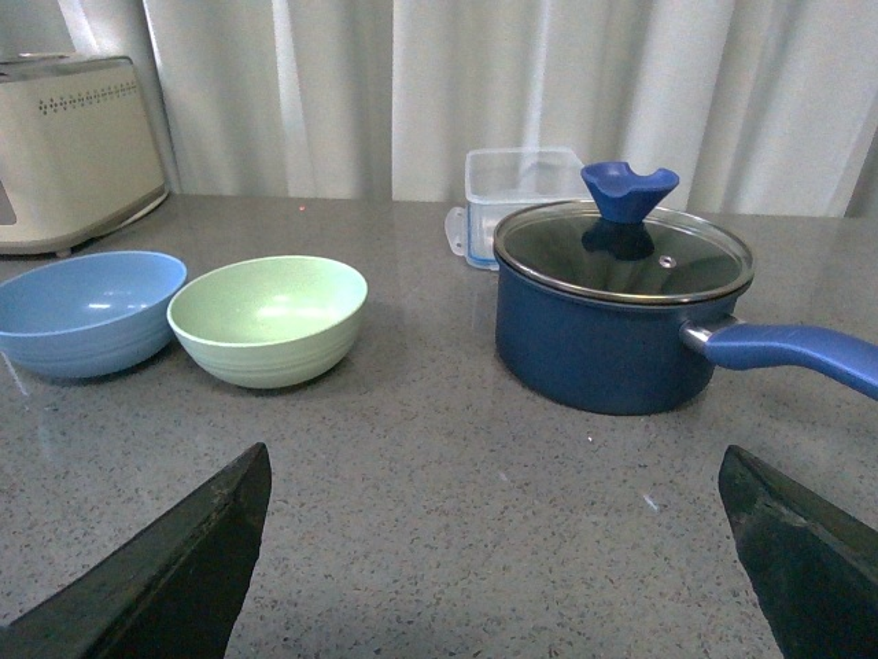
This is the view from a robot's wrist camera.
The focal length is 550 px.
Is the green bowl @ (266, 323) less wide than 4 in?
Options: No | Yes
-> No
Horizontally in the photo, is the path from the blue bowl @ (102, 326) to the green bowl @ (266, 323) to the right or to the left?
Options: left | right
-> right
